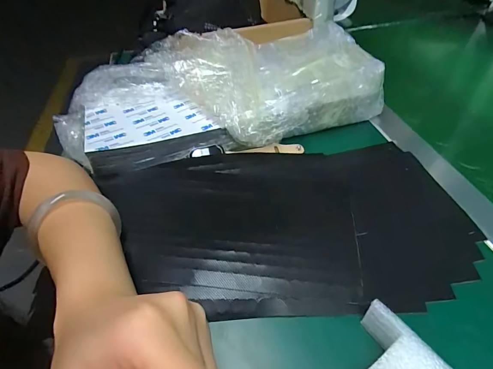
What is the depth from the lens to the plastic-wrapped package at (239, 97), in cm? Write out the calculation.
Edge pixels: (53, 118), (385, 70)
True span across the view ≈ 40.3 cm
Span in pixels = √((385 - 53)² + (118 - 70)²) = 335 px
Focal length ≈ 310 px
Depth = focal length · true span / span in pixels = 310 · 40.3 / 335 = 37.3 cm
